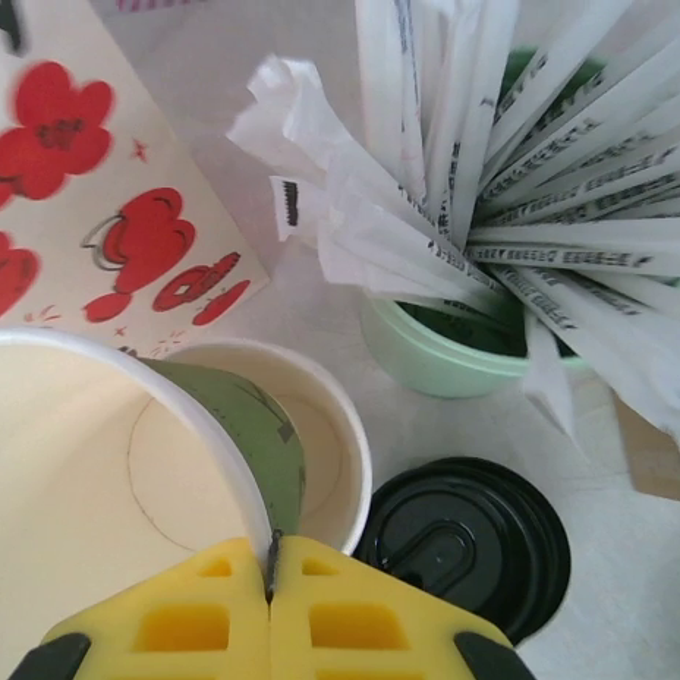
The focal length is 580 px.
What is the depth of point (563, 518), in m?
0.302
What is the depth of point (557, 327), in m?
0.165
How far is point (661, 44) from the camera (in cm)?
13.5
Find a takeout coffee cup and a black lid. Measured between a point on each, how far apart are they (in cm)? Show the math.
Takeout coffee cup: at (21, 475), depth ≈ 13.8 cm
Black lid: at (460, 526), depth ≈ 28.0 cm
Gap in the image plane ≈ 16.5 cm
Depth gap = 28.0 - 13.8 = 14.2 cm
Straight-line distance = sqrt(gap in the image plane^2 + depth gap^2) = sqrt(16.5^2 + 14.2^2) = 21.8 cm
